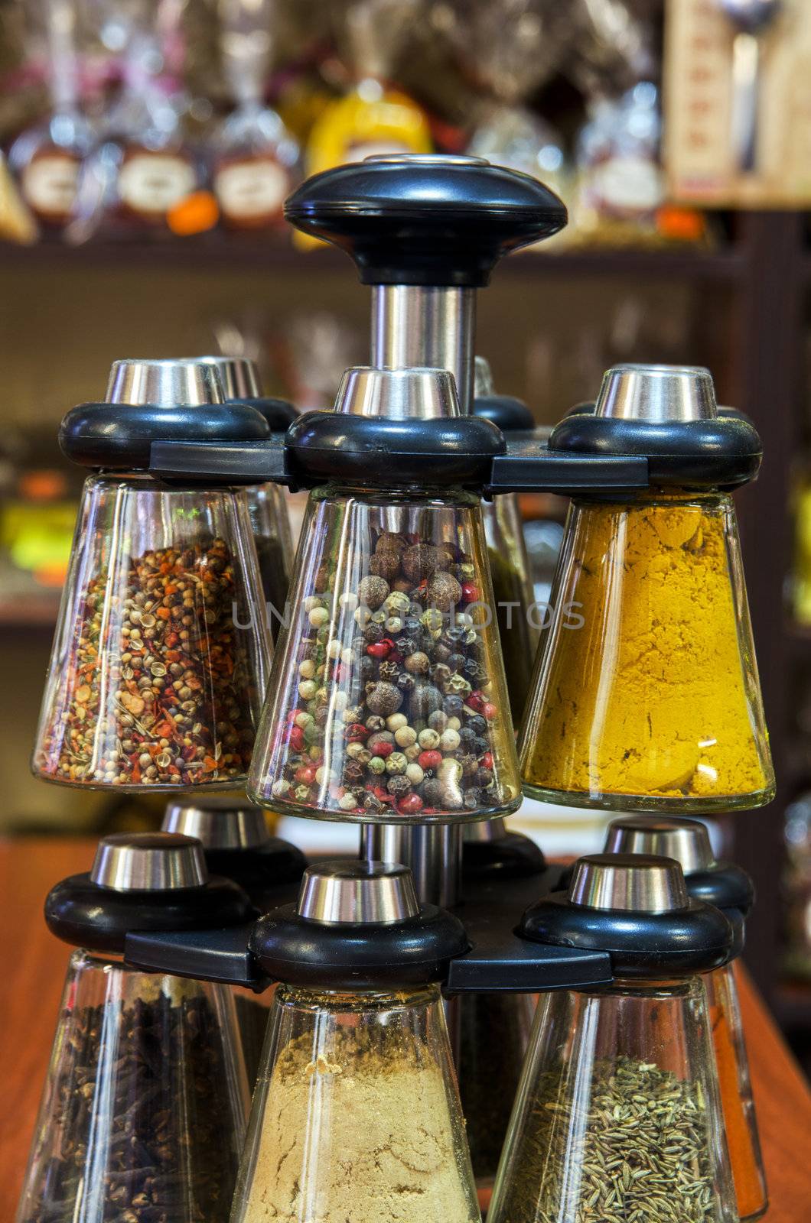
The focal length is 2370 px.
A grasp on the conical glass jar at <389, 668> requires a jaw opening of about 5.4 cm.
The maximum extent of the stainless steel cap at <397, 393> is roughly 2.8 cm.
